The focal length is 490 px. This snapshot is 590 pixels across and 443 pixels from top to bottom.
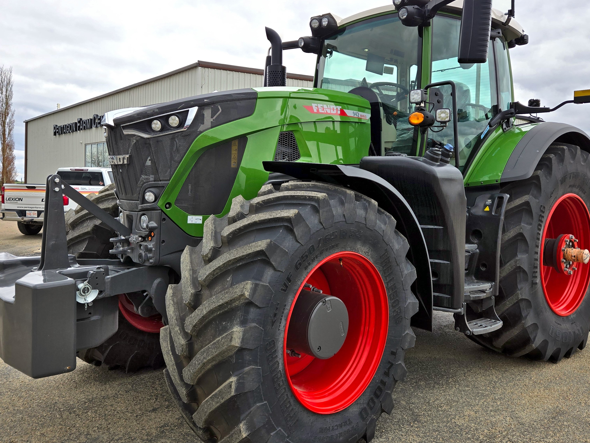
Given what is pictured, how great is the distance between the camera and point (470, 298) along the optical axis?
10.3 feet

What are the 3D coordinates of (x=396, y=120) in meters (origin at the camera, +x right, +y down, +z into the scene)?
(0.70, -0.70, 3.41)

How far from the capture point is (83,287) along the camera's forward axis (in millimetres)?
2226

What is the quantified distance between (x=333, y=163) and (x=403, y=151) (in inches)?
27.2

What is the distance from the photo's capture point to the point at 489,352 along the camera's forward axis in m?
3.96

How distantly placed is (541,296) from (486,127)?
1356 mm

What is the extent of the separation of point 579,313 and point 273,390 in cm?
308

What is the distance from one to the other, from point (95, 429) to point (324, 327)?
55.7 inches

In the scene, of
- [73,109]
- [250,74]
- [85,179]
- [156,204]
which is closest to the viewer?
[156,204]

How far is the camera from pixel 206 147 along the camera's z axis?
8.43 ft

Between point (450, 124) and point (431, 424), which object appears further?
point (450, 124)

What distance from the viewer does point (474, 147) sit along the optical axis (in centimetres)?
374

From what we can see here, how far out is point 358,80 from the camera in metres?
3.58

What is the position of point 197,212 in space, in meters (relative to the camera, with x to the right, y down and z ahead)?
(-0.51, -0.05, 2.62)

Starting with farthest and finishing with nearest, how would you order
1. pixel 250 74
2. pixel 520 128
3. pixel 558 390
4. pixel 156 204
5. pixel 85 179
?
1. pixel 250 74
2. pixel 85 179
3. pixel 520 128
4. pixel 558 390
5. pixel 156 204

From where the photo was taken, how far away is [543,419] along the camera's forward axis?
279 cm

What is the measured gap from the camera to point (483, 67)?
12.5ft

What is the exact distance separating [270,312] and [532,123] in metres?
3.38

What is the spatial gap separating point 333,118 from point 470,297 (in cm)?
143

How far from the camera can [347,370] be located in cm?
257

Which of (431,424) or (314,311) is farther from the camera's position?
(431,424)

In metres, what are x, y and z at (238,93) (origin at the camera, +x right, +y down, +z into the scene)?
(-0.30, -0.68, 2.66)

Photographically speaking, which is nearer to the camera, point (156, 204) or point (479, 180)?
point (156, 204)
